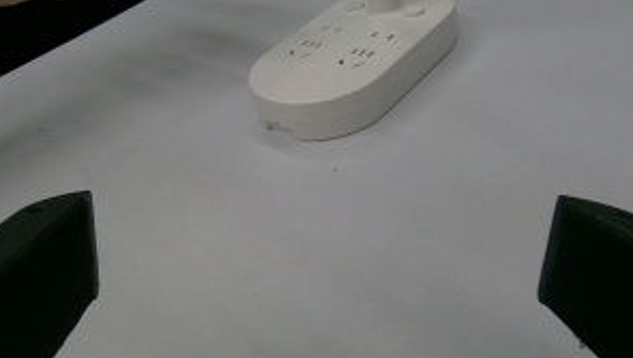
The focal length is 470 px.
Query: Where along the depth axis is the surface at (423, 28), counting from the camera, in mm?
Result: about 317mm
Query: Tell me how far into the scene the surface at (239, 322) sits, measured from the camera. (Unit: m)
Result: about 0.212m
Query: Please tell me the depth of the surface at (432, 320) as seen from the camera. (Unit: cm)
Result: about 19.7cm
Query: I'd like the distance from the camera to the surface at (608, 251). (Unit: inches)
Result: about 3.1in
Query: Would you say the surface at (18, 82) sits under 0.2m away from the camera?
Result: nope
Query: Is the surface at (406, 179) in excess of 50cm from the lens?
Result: nope
